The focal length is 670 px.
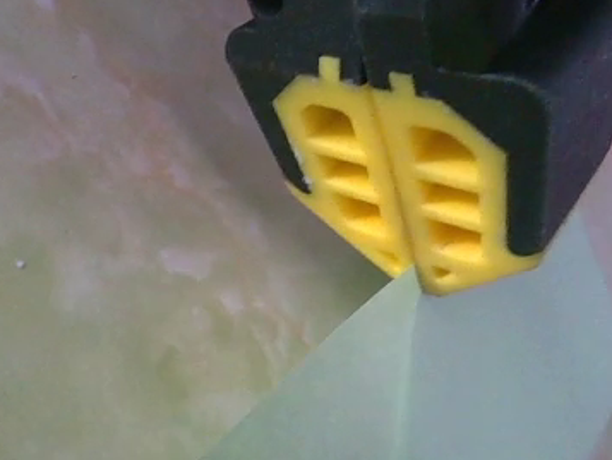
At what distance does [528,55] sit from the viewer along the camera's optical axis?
0.291ft

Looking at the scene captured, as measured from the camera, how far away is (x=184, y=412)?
0.142 m

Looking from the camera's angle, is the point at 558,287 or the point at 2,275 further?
the point at 558,287

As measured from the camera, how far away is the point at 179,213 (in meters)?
0.166

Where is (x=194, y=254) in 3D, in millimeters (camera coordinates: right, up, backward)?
(-27, -6, -163)

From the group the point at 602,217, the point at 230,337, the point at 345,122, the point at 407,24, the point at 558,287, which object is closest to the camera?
the point at 407,24

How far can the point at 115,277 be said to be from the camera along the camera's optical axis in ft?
0.485

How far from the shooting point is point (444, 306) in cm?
15.4

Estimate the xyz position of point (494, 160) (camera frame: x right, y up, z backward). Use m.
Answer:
(0.026, 0.010, -0.098)

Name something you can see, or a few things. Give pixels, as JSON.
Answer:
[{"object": "green paper", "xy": [388, 455]}]

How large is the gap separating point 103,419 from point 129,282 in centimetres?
3.2

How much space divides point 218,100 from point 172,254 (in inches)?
2.11

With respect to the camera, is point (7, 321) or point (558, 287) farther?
point (558, 287)

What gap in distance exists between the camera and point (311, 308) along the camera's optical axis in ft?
0.574

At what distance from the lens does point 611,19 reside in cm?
10.0

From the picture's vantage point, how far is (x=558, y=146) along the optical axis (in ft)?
0.308

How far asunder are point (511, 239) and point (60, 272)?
0.092 m

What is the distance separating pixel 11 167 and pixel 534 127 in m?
0.111
